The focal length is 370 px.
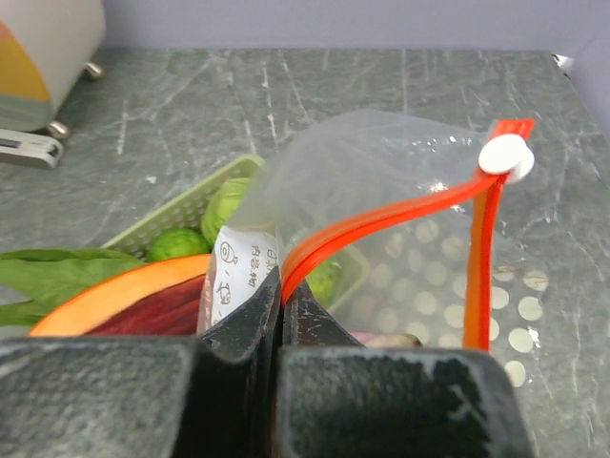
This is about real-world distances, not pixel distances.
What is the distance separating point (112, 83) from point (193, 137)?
0.17m

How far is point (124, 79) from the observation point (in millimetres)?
591

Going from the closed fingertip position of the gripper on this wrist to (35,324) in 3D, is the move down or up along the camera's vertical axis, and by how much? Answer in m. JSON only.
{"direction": "down", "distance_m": 0.056}

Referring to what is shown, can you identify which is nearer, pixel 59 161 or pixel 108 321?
pixel 108 321

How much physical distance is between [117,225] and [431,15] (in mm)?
627

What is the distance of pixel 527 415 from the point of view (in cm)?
43.5

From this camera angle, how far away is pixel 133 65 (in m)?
0.61

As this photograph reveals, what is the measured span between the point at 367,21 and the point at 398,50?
0.09 metres

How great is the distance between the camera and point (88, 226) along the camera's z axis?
47.4 centimetres

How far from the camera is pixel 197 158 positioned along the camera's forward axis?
54.1cm

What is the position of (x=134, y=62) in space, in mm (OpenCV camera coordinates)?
(-279, -279, 611)

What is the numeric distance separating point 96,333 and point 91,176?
0.28 m

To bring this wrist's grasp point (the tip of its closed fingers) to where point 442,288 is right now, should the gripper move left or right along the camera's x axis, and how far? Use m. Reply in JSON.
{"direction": "right", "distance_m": 0.178}

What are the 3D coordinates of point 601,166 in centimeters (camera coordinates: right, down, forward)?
(51.4, -11.2, 63.6)

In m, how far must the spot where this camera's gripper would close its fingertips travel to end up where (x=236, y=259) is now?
0.04

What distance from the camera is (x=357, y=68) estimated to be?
67.0 centimetres

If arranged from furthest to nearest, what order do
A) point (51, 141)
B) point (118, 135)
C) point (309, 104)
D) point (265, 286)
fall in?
point (309, 104) > point (118, 135) > point (51, 141) > point (265, 286)

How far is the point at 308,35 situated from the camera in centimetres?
66.0

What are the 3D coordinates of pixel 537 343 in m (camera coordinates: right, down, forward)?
(0.298, 0.143, 0.473)

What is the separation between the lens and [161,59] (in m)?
0.62

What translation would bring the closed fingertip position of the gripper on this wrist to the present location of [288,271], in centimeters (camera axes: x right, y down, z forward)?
(-0.6, -0.6, -3.3)

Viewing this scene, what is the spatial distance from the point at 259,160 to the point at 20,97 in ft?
0.96

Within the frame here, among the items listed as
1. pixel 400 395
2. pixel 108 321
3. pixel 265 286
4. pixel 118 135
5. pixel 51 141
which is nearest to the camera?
pixel 400 395

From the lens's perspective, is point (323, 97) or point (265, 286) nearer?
point (265, 286)

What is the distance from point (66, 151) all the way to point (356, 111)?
0.44 m

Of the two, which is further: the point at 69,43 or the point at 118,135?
the point at 118,135

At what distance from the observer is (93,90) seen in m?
0.57
